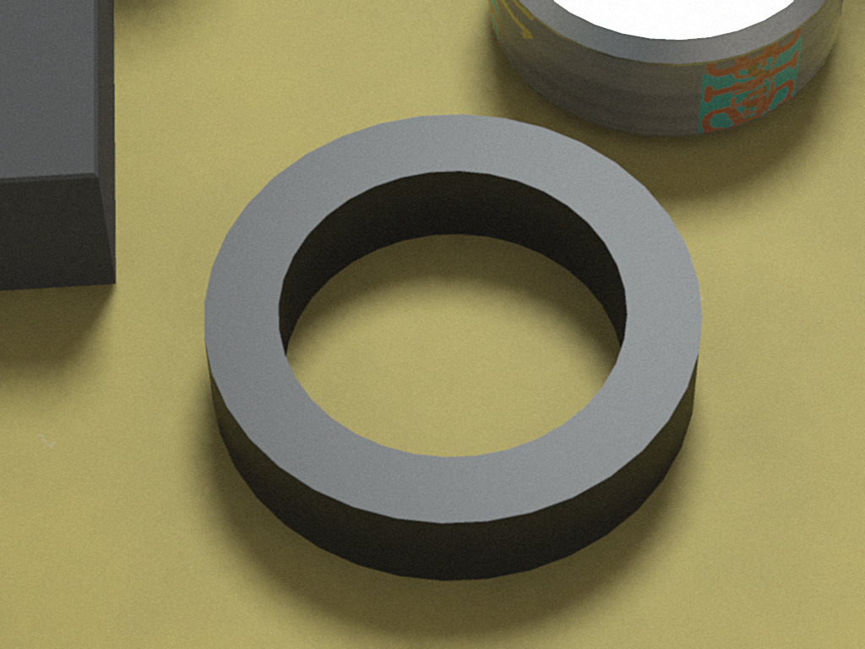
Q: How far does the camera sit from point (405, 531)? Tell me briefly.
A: Depth: 652 mm.
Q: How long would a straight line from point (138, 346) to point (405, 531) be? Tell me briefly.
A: Straight line: 88 mm.
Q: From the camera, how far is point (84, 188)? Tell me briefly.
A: 682 mm.
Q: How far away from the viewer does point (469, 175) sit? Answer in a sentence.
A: That's 701 mm.
